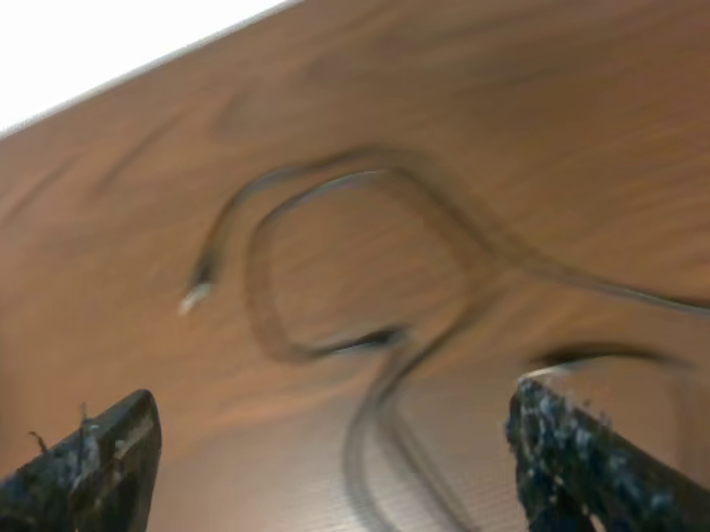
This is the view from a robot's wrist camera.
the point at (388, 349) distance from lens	375mm
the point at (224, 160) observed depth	424mm
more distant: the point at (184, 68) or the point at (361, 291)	the point at (184, 68)
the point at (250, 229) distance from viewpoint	410mm
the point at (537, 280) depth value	364mm
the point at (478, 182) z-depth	382mm
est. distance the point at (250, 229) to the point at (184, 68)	177mm
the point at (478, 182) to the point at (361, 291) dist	125mm
